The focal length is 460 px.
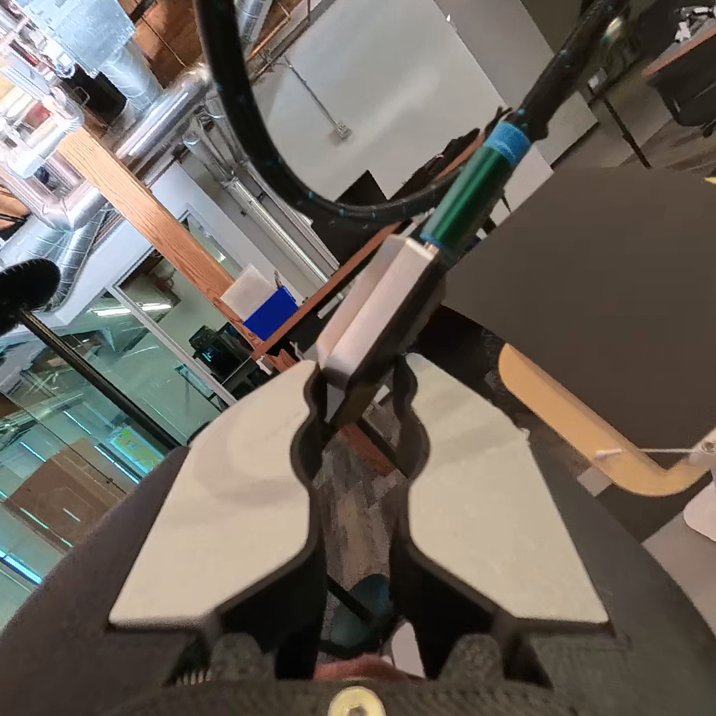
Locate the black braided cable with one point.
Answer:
(227, 50)

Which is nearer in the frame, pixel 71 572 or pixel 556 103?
pixel 71 572

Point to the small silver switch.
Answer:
(377,312)

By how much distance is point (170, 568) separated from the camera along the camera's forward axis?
66 mm

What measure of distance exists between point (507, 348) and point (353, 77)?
471.0cm

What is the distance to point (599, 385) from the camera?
493 millimetres

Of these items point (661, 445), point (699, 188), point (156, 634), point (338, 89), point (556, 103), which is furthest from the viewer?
point (338, 89)

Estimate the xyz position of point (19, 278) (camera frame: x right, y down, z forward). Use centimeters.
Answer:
(-113.0, -25.1, 157.5)

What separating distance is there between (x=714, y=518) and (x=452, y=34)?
5127 millimetres

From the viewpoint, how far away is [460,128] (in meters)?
4.637

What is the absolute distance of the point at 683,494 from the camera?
59.8 cm

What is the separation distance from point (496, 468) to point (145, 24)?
4.525 m

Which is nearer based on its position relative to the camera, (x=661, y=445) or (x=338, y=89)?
(x=661, y=445)

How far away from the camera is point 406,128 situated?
4606 millimetres

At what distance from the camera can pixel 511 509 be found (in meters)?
0.076

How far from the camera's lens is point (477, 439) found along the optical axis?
0.093 m

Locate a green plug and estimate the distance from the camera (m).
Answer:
(461, 204), 0.105 m

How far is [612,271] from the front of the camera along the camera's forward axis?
0.552 meters

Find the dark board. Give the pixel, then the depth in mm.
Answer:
(641, 299), 520 mm

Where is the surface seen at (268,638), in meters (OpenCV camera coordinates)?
(-0.014, 0.044, 0.068)

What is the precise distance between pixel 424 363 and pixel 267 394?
41mm
